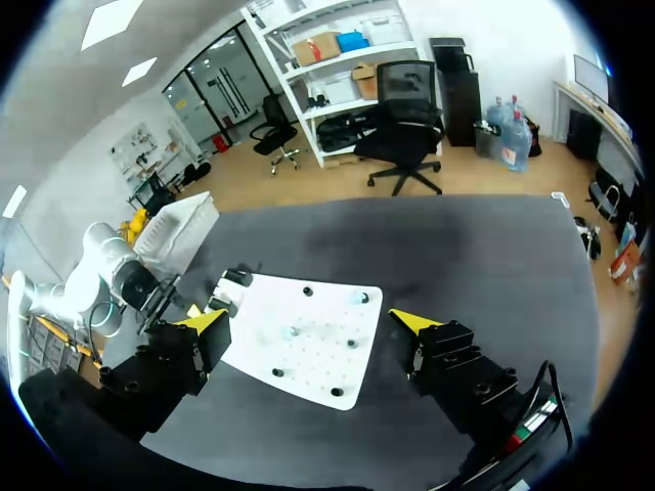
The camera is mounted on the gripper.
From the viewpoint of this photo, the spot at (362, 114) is 1.57 metres away.
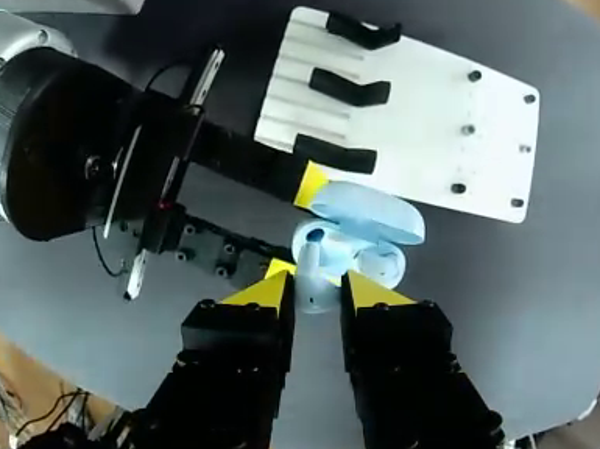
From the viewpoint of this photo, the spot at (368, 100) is 0.26 metres away.
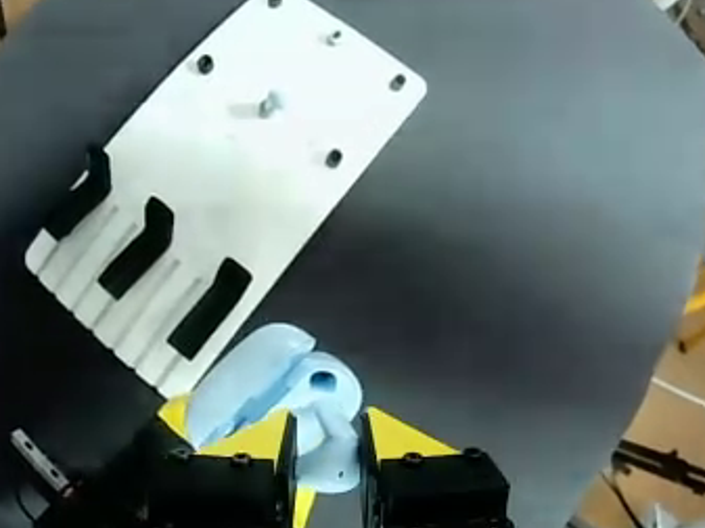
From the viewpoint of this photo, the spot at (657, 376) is 1.18 metres away.
